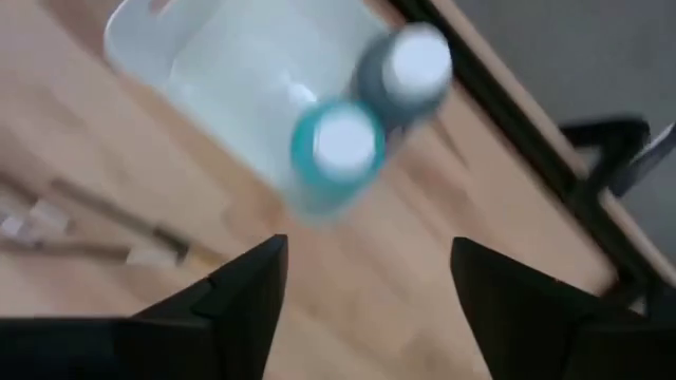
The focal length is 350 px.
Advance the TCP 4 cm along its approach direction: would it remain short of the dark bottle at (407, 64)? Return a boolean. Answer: true
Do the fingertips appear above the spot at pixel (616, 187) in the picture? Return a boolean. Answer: false
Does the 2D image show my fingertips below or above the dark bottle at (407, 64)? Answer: below
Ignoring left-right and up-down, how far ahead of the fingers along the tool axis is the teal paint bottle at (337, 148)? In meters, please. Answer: around 0.053 m
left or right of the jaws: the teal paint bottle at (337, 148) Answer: left
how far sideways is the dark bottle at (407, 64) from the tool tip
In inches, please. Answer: right by 0.8 in
